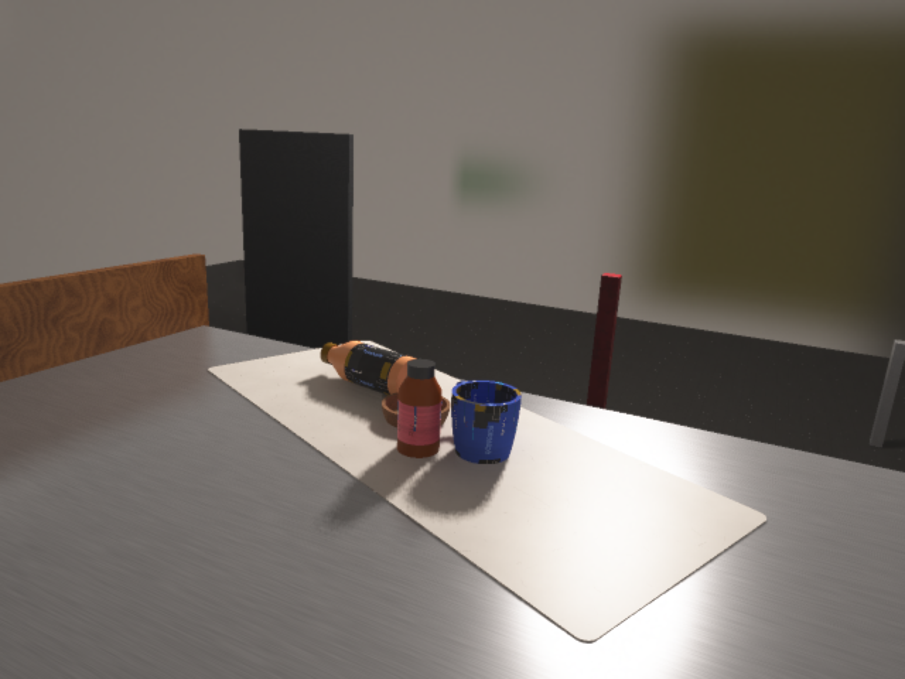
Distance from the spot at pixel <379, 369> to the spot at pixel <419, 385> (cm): 17.3
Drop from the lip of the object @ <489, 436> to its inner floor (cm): 6.7
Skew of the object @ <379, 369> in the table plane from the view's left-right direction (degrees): 38
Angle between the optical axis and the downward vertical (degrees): 74
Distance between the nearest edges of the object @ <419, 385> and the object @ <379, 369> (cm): 10.1
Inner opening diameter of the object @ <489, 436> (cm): 6.7
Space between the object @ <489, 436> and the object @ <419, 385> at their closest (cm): 1.0
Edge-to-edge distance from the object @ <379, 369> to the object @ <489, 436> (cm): 8.8
